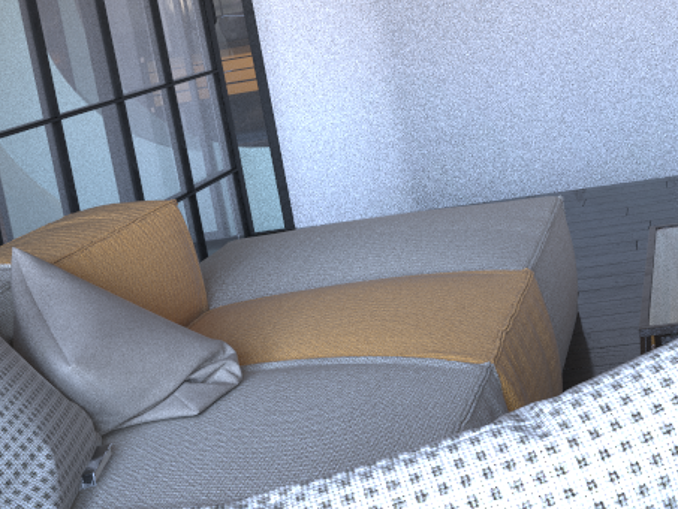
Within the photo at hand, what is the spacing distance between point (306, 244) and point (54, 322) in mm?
1342

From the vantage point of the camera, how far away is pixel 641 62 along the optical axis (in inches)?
218

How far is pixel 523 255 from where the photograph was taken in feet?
10.1

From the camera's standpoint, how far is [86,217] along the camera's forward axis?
9.57 ft

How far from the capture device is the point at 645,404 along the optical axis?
930 mm

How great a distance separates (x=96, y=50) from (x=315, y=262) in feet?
3.92

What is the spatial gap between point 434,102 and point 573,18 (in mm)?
715

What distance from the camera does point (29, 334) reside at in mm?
2150

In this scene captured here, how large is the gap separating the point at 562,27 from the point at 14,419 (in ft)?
13.7

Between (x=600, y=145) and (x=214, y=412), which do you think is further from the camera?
(x=600, y=145)

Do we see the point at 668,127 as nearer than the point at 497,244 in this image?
No

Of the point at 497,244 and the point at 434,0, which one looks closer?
the point at 497,244

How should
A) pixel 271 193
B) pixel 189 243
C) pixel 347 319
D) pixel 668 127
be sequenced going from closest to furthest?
1. pixel 347 319
2. pixel 189 243
3. pixel 668 127
4. pixel 271 193

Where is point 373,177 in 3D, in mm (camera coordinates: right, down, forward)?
(155, -347, 5961)

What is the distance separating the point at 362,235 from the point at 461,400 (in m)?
1.32

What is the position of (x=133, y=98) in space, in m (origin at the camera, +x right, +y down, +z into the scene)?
(-0.65, -0.50, 4.24)

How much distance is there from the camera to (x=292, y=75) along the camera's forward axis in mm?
5942

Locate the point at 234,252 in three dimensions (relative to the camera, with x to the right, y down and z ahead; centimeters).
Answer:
(-28, -1, 366)

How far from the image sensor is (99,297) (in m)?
2.25

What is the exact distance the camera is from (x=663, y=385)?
3.07 feet

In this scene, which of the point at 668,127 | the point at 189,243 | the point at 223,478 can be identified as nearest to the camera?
the point at 223,478

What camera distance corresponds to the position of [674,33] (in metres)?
5.48

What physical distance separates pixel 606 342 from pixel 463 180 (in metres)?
2.44
